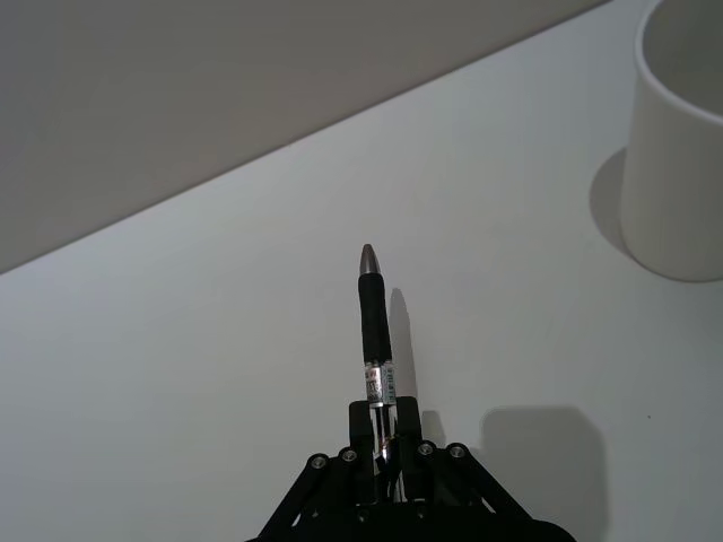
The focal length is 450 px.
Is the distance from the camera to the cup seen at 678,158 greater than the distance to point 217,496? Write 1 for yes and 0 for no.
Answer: 0
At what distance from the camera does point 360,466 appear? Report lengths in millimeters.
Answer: Estimated at 152 mm.
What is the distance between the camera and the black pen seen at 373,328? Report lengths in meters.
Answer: Around 0.183 m.
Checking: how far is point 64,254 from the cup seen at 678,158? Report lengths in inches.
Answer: Roughly 15.3 in in a straight line.
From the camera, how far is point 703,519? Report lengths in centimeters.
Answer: 17.6 cm.
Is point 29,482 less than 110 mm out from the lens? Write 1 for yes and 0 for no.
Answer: 0
